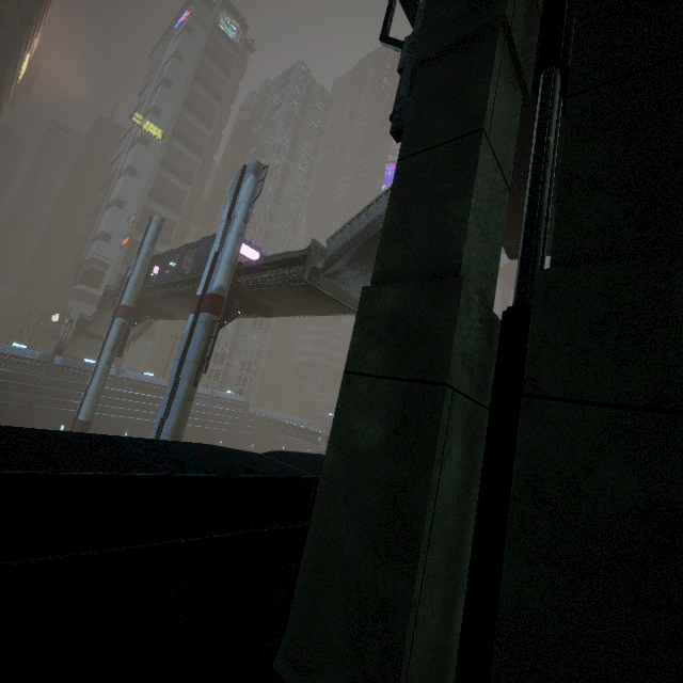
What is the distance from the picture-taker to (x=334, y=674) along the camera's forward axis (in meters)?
1.79

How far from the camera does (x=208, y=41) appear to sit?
204 ft

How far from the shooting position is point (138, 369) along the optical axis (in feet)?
188

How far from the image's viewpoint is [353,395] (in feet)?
7.43

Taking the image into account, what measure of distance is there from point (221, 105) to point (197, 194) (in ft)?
56.7

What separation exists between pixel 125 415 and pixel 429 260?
148 ft

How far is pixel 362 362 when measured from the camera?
2.30 m

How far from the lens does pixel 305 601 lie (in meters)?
2.03

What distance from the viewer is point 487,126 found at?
2359 millimetres

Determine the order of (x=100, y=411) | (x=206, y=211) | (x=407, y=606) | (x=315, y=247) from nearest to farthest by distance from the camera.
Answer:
(x=407, y=606), (x=315, y=247), (x=100, y=411), (x=206, y=211)

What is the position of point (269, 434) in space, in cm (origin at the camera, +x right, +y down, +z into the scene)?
(-1143, 1482, 5419)

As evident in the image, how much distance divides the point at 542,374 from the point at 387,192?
45.5ft

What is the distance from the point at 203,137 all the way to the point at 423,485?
247ft

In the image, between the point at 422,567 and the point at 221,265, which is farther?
the point at 221,265

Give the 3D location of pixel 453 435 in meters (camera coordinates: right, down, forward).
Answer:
(0.64, 0.54, 1.96)

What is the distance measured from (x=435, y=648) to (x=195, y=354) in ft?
55.1

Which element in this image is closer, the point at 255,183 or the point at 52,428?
the point at 255,183

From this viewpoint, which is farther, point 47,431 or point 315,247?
point 315,247

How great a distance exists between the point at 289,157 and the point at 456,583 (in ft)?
278

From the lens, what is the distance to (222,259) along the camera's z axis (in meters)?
18.0

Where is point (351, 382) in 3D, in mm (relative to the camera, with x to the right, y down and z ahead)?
(69, 278, 2309)

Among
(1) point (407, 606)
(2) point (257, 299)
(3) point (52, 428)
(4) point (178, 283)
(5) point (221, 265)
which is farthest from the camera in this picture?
(3) point (52, 428)

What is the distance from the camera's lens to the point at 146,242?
2788cm
